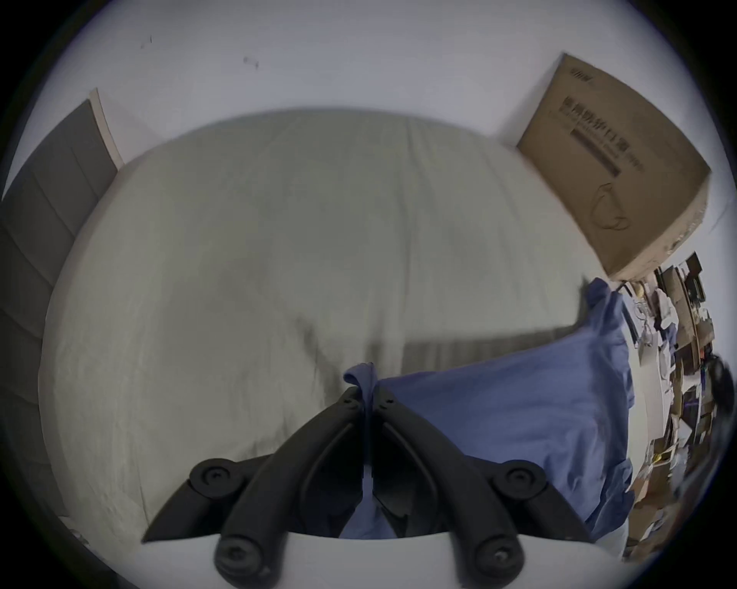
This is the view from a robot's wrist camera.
1. Camera distance of the green bedsheet near column 259, row 258?
225 mm
2. Camera distance of the blue shirt near column 498, row 419?
161 mm
3. Camera distance of the surface at column 409, row 371?
188 mm
4. Camera distance of the surface at column 198, row 344?
172 mm
5. Camera distance of the surface at column 288, row 244?
238 mm
